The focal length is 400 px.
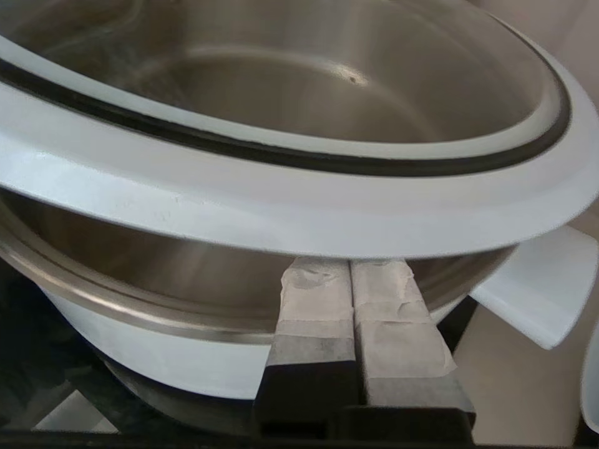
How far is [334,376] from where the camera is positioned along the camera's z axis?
2.87 inches

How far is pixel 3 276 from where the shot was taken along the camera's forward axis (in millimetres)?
249

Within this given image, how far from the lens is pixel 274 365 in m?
0.076

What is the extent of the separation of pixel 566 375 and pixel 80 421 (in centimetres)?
29.4

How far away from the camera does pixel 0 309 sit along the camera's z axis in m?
0.236

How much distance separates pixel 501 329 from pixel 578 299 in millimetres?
93

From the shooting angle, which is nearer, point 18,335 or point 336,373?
point 336,373

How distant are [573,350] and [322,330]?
0.273 metres

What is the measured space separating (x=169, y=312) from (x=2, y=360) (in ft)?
0.528

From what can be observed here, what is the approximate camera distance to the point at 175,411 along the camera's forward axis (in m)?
0.214

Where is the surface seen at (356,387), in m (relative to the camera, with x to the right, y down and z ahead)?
(0.010, 0.029, 0.071)

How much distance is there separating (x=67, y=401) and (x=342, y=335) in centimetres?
19.9

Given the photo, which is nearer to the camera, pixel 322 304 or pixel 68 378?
pixel 322 304

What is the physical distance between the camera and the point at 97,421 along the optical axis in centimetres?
21.0

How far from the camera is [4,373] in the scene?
215 mm

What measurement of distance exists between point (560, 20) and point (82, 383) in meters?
0.424

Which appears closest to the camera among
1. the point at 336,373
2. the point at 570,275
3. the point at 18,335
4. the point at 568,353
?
the point at 336,373

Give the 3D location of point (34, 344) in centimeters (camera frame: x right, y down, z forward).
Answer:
(-14.8, 6.7, 22.7)

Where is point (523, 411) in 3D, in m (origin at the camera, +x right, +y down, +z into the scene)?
(0.137, 0.115, 0.238)

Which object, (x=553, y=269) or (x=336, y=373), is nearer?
(x=336, y=373)

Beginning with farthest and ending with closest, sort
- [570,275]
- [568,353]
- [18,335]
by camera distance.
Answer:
[568,353] → [18,335] → [570,275]

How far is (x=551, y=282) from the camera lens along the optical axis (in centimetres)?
19.0

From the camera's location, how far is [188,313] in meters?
0.125
